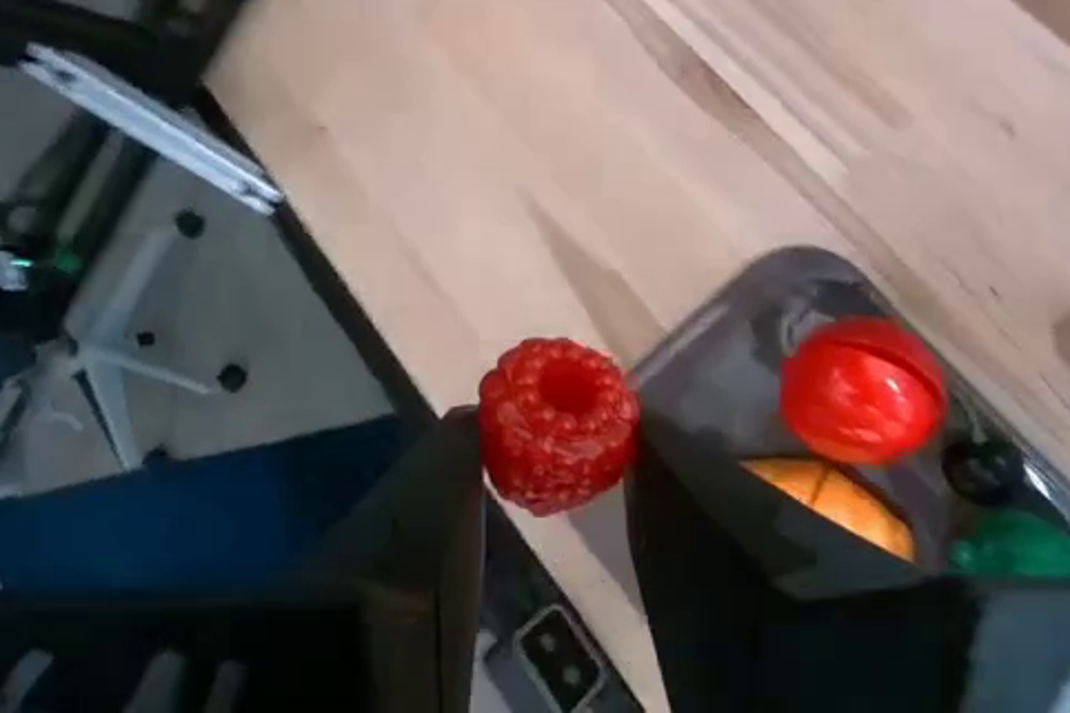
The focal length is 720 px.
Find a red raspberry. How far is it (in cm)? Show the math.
Location: (556, 423)
Endpoints: (558, 338), (558, 511)
Apparent span = 511 − 338 = 173 px
True span ≈ 2.4 cm
Distance from the camera = focal length × true span / apparent span = 720 × 2.4 / 173 = 10.0 cm
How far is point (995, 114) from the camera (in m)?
0.270
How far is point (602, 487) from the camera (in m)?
0.097
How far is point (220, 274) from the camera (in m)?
1.681
